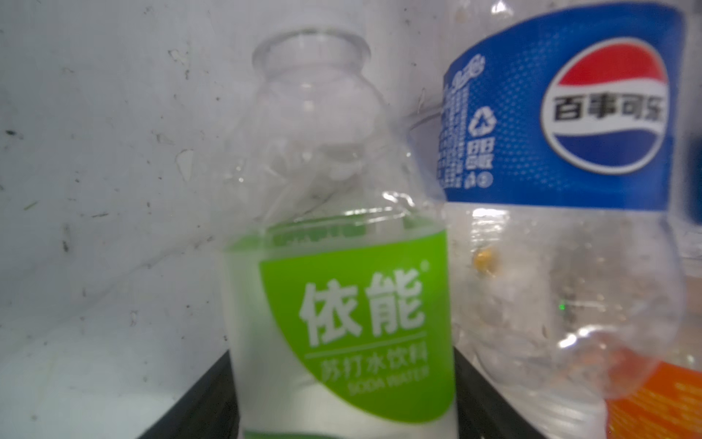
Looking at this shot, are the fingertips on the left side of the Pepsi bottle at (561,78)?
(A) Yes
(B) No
(A)

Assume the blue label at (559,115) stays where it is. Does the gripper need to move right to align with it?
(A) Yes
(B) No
(A)

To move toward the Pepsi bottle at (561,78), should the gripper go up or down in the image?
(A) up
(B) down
(A)

